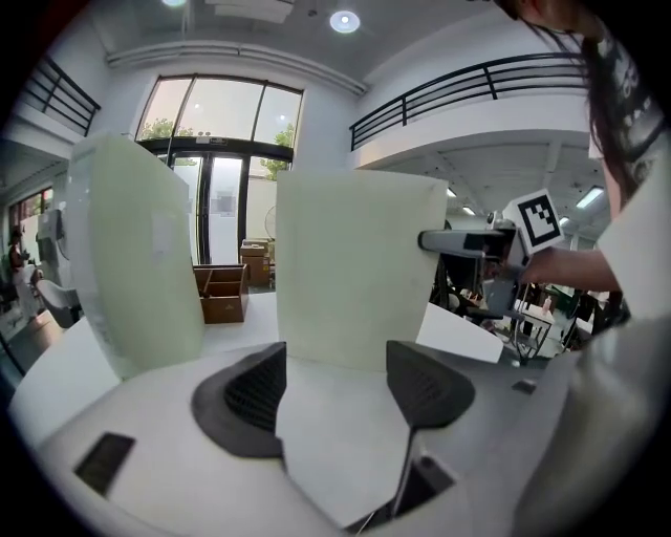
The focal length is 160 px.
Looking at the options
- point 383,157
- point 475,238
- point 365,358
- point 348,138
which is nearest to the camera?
point 475,238

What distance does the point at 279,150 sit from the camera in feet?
9.19

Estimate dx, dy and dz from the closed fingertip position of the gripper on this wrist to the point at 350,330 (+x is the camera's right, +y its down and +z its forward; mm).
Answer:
(15, 49, 125)

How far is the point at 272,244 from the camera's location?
9.566 ft

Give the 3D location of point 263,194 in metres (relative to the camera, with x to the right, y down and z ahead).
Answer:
(-1.500, -1.485, 2.958)

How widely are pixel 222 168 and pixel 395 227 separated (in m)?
3.68

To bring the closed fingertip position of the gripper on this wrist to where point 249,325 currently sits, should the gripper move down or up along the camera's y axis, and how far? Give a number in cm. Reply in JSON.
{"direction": "down", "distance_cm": 9.2}

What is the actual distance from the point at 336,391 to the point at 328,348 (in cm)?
7.0

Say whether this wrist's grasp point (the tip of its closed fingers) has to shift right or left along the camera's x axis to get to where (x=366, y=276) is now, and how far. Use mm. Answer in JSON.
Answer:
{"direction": "right", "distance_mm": 34}

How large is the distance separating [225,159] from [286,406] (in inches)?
149.75

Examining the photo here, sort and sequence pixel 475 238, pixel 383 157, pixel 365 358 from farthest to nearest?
pixel 383 157 > pixel 365 358 > pixel 475 238

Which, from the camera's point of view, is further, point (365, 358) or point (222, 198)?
point (222, 198)

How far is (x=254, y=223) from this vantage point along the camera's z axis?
9.818ft

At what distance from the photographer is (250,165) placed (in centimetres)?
262.5

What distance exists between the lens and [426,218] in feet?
0.61

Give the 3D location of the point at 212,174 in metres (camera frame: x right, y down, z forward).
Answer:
(-2.380, -1.760, 2.325)

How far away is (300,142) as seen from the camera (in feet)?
9.11

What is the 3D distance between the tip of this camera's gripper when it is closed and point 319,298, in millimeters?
125

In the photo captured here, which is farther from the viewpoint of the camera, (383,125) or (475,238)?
(383,125)

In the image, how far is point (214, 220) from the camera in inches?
101.10

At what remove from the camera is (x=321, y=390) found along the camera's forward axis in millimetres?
203

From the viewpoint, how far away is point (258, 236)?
3.10 metres

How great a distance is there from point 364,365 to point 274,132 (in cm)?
413.1

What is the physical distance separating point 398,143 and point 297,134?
7.085 feet

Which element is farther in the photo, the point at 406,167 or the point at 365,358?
the point at 406,167

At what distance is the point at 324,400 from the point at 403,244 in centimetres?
24.7

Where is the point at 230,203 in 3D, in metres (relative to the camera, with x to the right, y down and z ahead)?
(-2.082, -1.219, 2.656)
